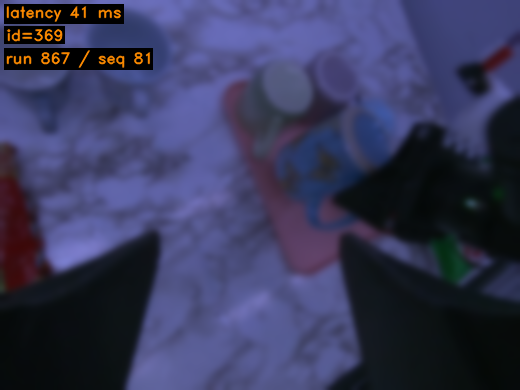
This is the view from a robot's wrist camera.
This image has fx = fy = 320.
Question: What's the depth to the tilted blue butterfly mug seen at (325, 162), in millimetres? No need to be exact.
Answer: It's about 339 millimetres away.

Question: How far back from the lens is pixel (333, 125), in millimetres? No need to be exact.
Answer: Approximately 328 millimetres.

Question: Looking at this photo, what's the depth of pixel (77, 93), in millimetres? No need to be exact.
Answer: Close to 389 millimetres.

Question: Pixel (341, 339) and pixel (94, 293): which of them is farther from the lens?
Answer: Pixel (341, 339).

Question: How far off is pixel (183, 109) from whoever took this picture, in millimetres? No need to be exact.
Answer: Estimated at 442 millimetres.

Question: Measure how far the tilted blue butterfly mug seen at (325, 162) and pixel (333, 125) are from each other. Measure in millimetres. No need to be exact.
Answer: My estimate is 39 millimetres.

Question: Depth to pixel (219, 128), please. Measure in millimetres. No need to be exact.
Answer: It's roughly 460 millimetres from the lens.

